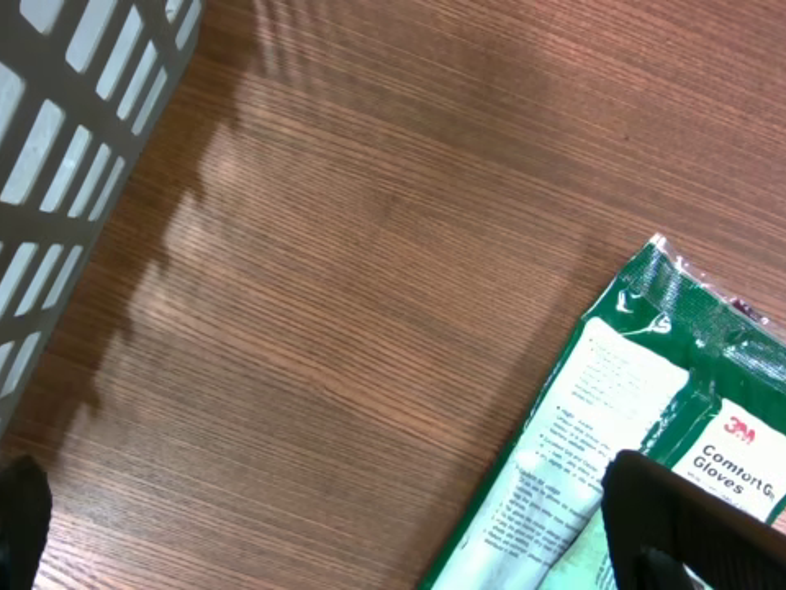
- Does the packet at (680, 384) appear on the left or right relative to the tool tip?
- Right!
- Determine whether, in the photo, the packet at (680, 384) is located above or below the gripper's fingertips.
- Above.
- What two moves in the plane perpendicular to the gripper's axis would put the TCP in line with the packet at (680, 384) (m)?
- 0.164 metres right; 0.072 metres down.
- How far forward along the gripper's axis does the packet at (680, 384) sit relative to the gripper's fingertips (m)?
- Roughly 0.132 metres.
